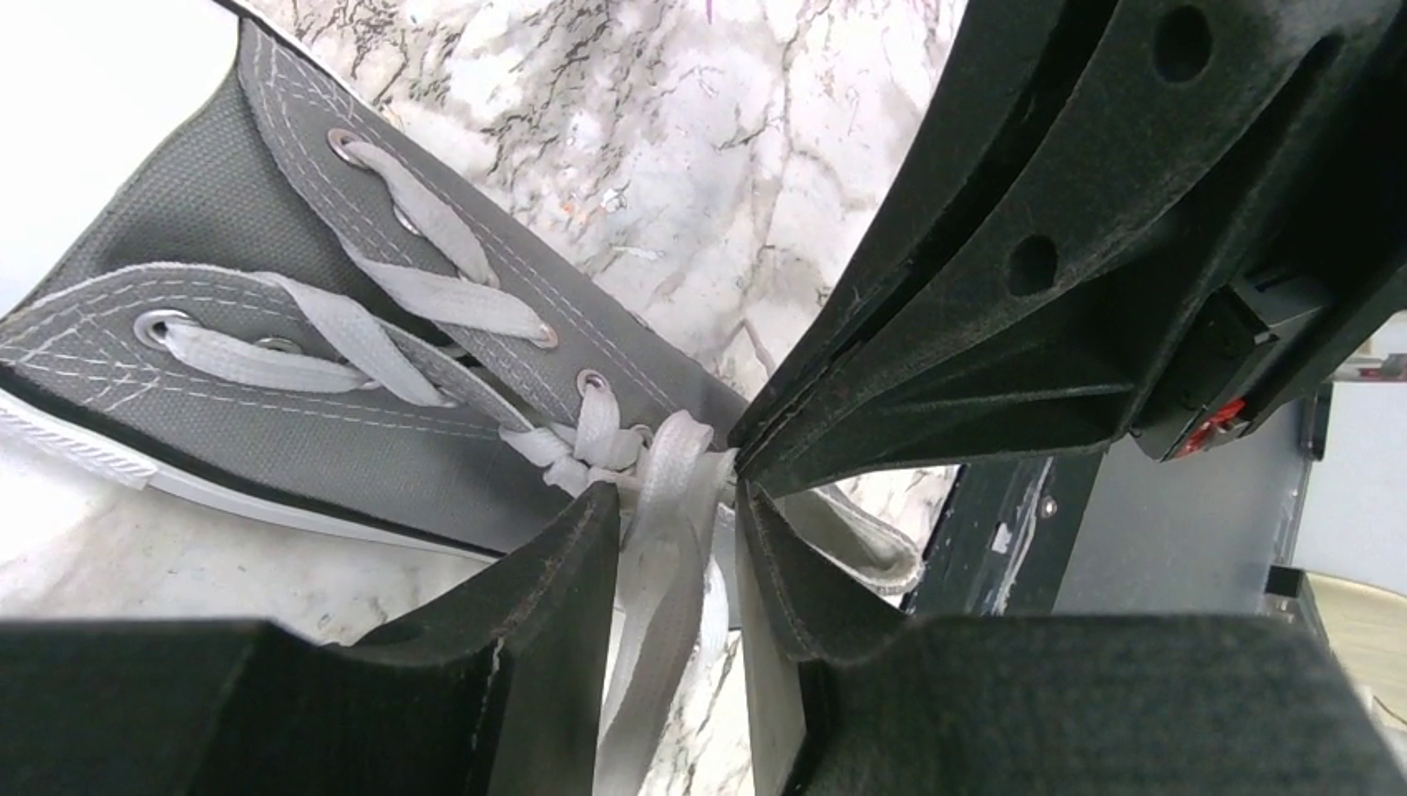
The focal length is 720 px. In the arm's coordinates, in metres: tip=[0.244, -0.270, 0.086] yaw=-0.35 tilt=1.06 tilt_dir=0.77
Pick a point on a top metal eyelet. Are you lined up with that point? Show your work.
Top metal eyelet: pixel (153, 322)
Going straight down, the gripper lands at: (675, 497)
Offset right in the image ~ -0.086 m
Offset up in the image ~ 0.032 m
Image right, in the arm's axes = (cos(yaw), sin(yaw)) = (cos(-0.35), sin(-0.35)) = (0.939, -0.343)
Image up, in the arm's axes = (-sin(yaw), cos(yaw)) = (0.343, 0.939)
Move = offset right * image right + offset up * image up = -0.086 * (0.939, -0.343) + 0.032 * (0.343, 0.939) = (-0.070, 0.060) m
New position = tip + move = (0.244, -0.270) + (-0.070, 0.060) = (0.174, -0.210) m
Length of the move = sqrt((-0.070)**2 + 0.060**2) = 0.092 m
Lined up (within 0.02 m)? 0.092 >= 0.02, so no
